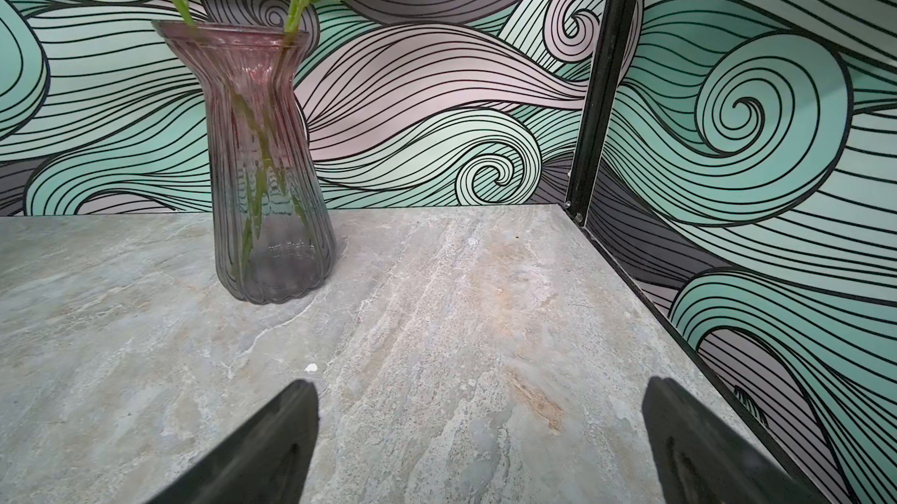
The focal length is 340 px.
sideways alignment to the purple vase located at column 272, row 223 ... 17.8 cm left
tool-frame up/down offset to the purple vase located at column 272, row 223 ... 5.6 cm down
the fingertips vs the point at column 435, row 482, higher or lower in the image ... higher
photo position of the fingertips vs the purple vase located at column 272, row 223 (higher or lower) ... lower
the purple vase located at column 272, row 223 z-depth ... 29.1 cm
